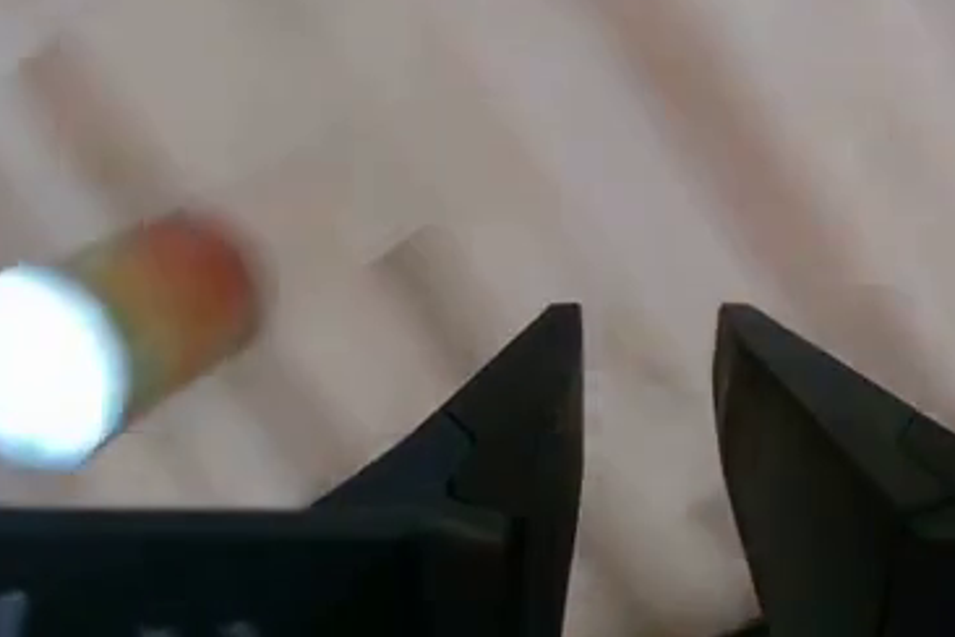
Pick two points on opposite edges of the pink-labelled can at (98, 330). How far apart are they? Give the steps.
True size ≈ 5.8 cm
Edge pixels: (50, 264), (153, 405)
Size in the image = √((153 − 50)² + (405 − 264)²) = 175 px
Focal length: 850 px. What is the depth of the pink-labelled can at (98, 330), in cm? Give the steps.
Distance = focal length × true size ÷ size in the image = 850 × 5.8 ÷ 175 = 28.2 cm
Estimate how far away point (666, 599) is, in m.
0.359
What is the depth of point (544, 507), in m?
0.070
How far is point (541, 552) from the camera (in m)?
0.070
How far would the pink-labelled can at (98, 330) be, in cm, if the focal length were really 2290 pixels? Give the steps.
Distance = focal length × true size ÷ size in the image = 2290 × 5.8 ÷ 175 = 75.9 cm
